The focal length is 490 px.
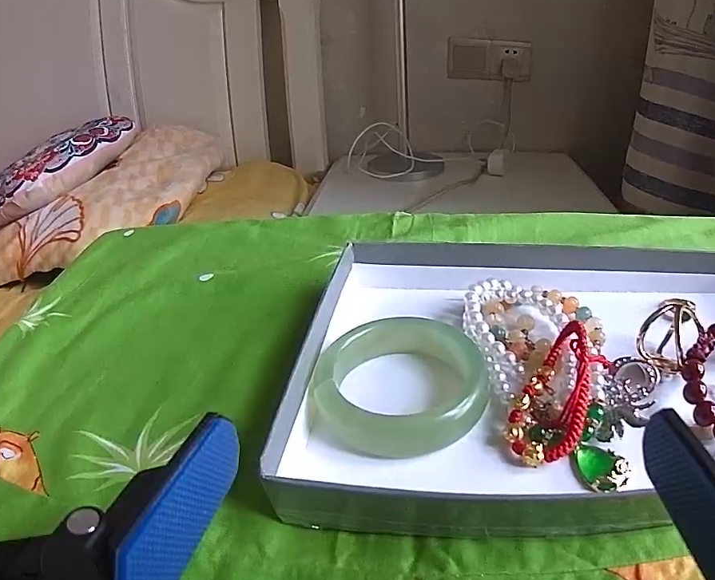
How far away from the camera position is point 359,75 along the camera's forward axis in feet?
3.141

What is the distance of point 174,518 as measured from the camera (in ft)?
0.270

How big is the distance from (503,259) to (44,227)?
76.1cm

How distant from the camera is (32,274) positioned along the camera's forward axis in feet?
2.383

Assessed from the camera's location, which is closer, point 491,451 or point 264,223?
point 491,451

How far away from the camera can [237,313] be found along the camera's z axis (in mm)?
293

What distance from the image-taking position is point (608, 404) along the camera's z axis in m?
0.185

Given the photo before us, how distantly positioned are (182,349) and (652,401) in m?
0.245

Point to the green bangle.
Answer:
(401, 387)

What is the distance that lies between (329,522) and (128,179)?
31.33 inches

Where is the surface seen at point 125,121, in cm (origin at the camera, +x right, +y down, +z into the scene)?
(-48.8, -33.5, 89.2)

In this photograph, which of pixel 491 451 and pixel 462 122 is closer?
pixel 491 451

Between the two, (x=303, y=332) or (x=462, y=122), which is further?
(x=462, y=122)

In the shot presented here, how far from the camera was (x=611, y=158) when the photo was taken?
0.971 meters

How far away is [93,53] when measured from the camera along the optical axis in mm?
940

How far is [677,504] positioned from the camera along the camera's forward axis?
0.078 m

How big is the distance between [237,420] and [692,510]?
0.192 m

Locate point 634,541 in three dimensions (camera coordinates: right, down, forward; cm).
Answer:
(9.7, 9.5, 14.2)
